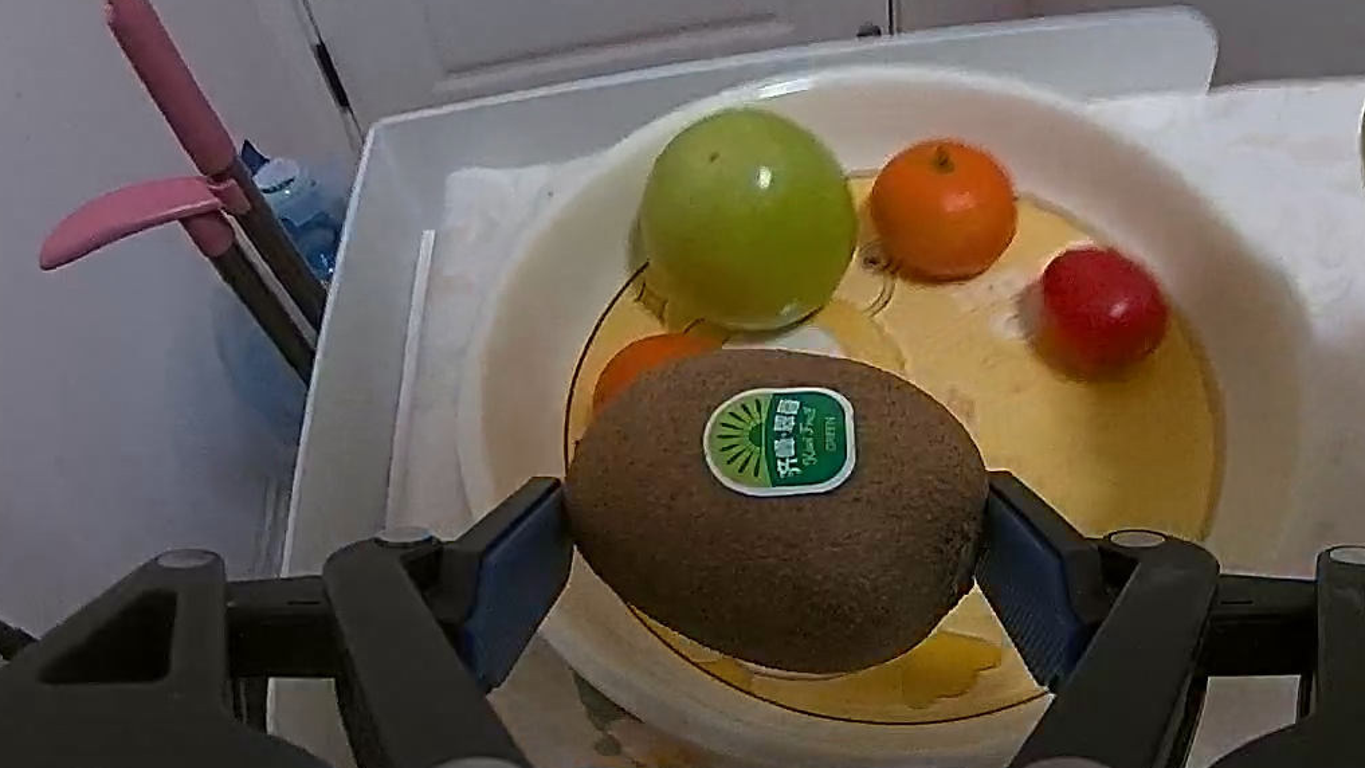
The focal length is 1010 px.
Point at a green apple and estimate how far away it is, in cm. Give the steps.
Pixel: (745, 219)
Opposite edges: (651, 171), (845, 269)
Apparent size = √((845 − 651)² + (269 − 171)²) = 217 px
Physical size ≈ 5.4 cm
Depth = focal length × physical size ÷ apparent size = 1010 × 5.4 ÷ 217 = 25.1 cm
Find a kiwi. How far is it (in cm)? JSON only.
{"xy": [701, 510], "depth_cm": 12.9}
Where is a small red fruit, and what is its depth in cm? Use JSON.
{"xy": [1103, 310], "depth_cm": 23.4}
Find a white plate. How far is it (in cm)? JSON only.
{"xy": [1058, 153], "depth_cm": 28.0}
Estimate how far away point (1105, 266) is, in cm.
24.1
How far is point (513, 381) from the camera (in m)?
0.233
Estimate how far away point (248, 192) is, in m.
0.425
